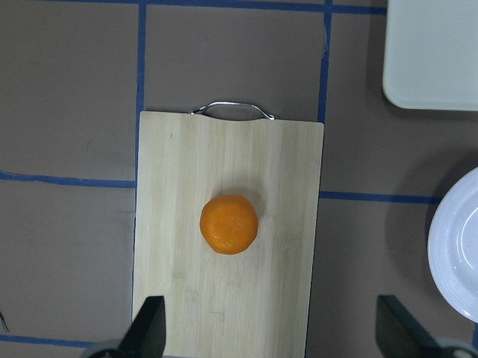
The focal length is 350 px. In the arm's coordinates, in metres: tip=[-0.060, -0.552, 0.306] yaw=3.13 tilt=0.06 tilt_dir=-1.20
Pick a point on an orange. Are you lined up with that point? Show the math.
Orange: pixel (229, 221)
Where the gripper would land: (257, 215)
Gap right in the picture ≈ -0.033 m
Gap up in the picture ≈ -0.002 m
Picture right, in the arm's axes = (cos(yaw), sin(yaw)) = (cos(3.13), sin(3.13)) = (-1.000, 0.012)
Picture up, in the arm's axes = (-sin(yaw), cos(yaw)) = (-0.012, -1.000)
Move = gap right · picture right + gap up · picture up = -0.033 · (-1.000, 0.012) + (-0.002) · (-0.012, -1.000) = (0.033, 0.002) m
Target = tip + move = (-0.060, -0.552) + (0.033, 0.002) = (-0.027, -0.550) m
Length of the move = √(0.033² + 0.002²) = 0.033 m
Lined up (within 0.02 m)? 0.033 ≥ 0.02, so no
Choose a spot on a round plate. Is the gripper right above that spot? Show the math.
Round plate: pixel (453, 229)
Where the gripper would land: (257, 215)
Gap right in the picture ≈ 0.251 m
Gap up in the picture ≈ -0.026 m
Picture right, in the arm's axes = (cos(yaw), sin(yaw)) = (cos(3.13), sin(3.13)) = (-1.000, 0.012)
Picture up, in the arm's axes = (-sin(yaw), cos(yaw)) = (-0.012, -1.000)
Move = gap right · picture right + gap up · picture up = 0.251 · (-1.000, 0.012) + (-0.026) · (-0.012, -1.000) = (-0.251, 0.029) m
Target = tip + move = (-0.060, -0.552) + (-0.251, 0.029) = (-0.311, -0.523) m
Length of the move = √((-0.251)² + 0.029²) = 0.253 m
Lined up (within 0.02 m)? 0.253 ≥ 0.02, so no
